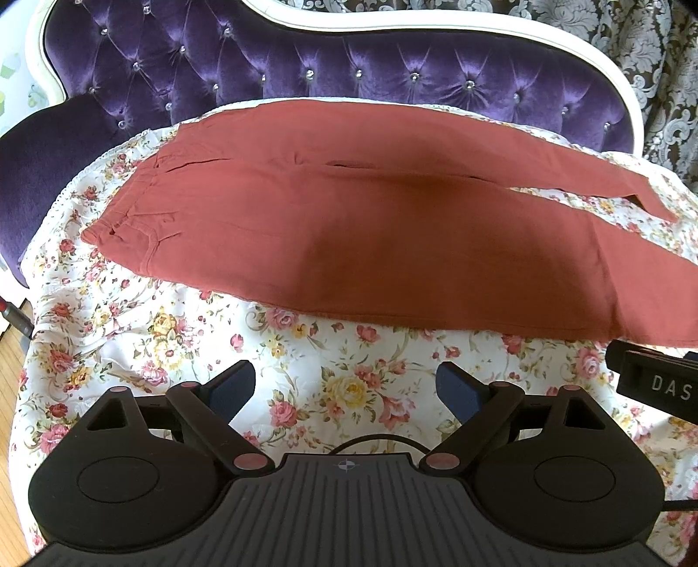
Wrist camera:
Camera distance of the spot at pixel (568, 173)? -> 0.363 meters.
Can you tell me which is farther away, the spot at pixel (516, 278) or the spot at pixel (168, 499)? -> The spot at pixel (516, 278).
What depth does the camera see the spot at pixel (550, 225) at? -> 0.295 meters.
